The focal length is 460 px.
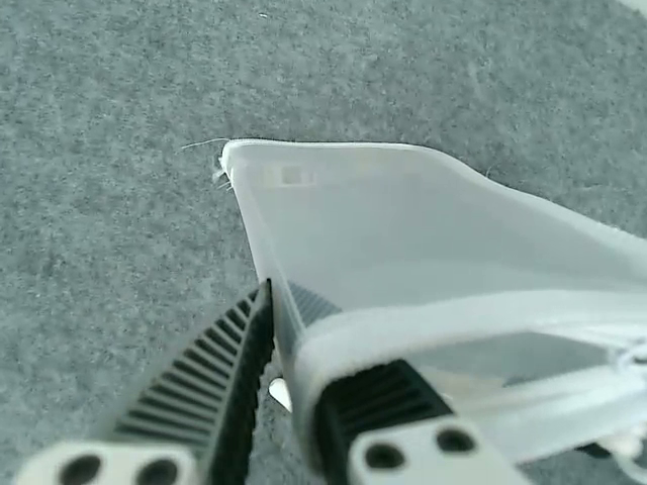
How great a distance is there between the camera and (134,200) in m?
0.253

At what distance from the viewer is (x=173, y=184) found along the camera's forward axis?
25.6cm

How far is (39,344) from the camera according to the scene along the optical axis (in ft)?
0.792

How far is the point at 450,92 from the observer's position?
0.313 metres

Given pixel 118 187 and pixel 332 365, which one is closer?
pixel 332 365

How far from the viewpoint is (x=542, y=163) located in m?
0.320

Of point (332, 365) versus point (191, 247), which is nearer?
point (332, 365)

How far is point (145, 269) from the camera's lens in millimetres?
250

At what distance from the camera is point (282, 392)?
253mm

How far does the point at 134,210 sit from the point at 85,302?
0.056 m

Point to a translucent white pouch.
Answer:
(404, 231)

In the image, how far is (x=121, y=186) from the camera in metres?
0.254

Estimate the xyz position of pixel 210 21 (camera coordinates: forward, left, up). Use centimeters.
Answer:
(29.1, 7.2, 14.3)

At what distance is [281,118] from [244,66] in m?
0.041

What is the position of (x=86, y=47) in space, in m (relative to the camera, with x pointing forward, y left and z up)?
(0.271, 0.141, 0.118)

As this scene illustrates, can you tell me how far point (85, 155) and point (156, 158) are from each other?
0.038m

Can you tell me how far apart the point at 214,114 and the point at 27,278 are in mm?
137
